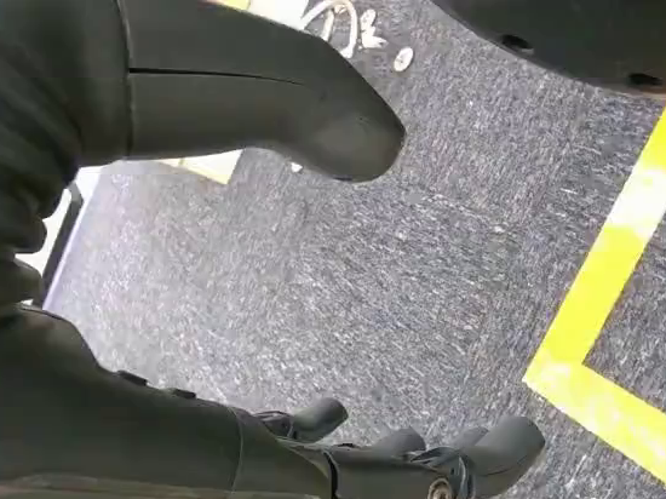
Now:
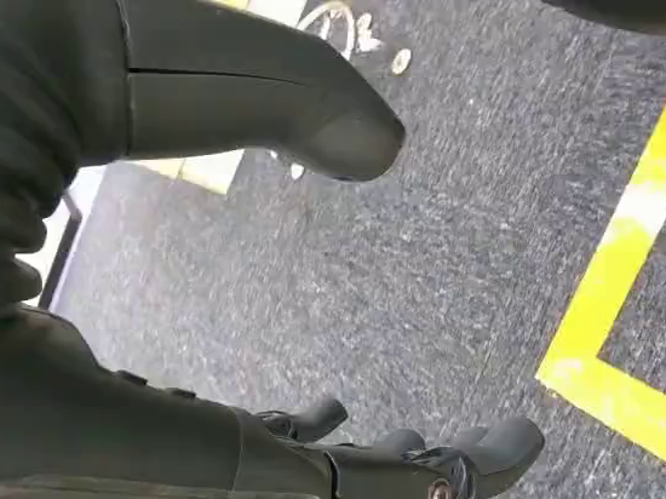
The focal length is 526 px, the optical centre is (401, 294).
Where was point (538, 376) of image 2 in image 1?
[525, 379]
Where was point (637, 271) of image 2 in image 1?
[625, 280]
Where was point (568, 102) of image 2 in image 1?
[565, 108]
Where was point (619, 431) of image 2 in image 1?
[601, 437]
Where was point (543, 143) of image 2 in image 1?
[539, 148]
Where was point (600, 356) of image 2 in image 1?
[585, 362]
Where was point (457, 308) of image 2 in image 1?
[449, 308]
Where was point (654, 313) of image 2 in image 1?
[640, 322]
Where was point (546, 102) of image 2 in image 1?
[544, 107]
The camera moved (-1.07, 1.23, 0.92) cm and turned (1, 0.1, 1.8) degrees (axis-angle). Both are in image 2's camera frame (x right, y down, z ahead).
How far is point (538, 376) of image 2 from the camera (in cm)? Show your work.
Same point in image 1: (525, 379)
Lens distortion: small
With the camera's turn undone = (525, 379) rotated by (-1, -0.1, -1.8) degrees = (527, 384)
Shift in x = 527 − 538 = -11 px
Pixels from centre = 527 − 401 = 126 px
Depth = (focal length × move right − pixels from centre × move ahead) / shift = (526 × (-1.07) − 126 × 0.92) / (-11) = (-562.82 − 115.92) / (-11) = -678.74 / (-11) = 61.7 cm
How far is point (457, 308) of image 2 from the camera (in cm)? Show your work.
Same point in image 1: (449, 308)
Lens distortion: small
With the camera's turn undone = (449, 308) rotated by (-1, -0.1, -1.8) degrees = (449, 316)
Shift in x = 449 − 457 = -8 px, too small to triangulate
Depth by eye ≈ 72.4 cm
